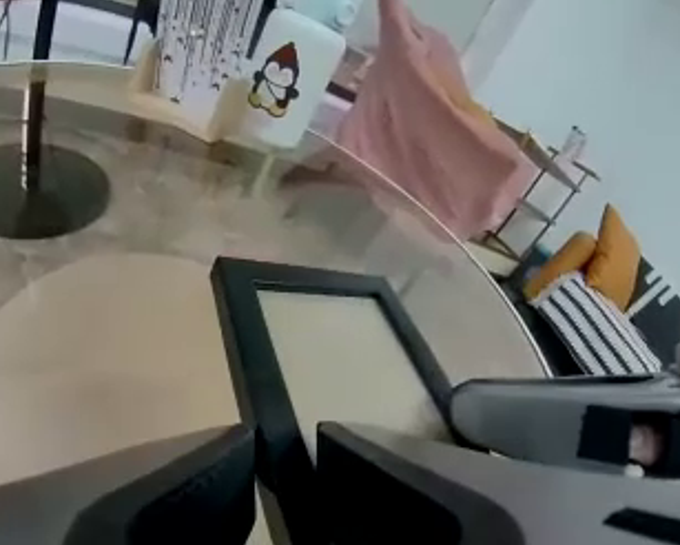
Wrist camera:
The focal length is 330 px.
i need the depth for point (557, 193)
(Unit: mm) 1757 millimeters
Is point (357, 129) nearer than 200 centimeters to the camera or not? yes
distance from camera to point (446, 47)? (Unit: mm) 1219 millimeters
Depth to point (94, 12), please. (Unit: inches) 30.5 inches
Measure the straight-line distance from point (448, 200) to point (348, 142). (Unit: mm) 349 millimeters
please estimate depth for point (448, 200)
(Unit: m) 0.894 meters
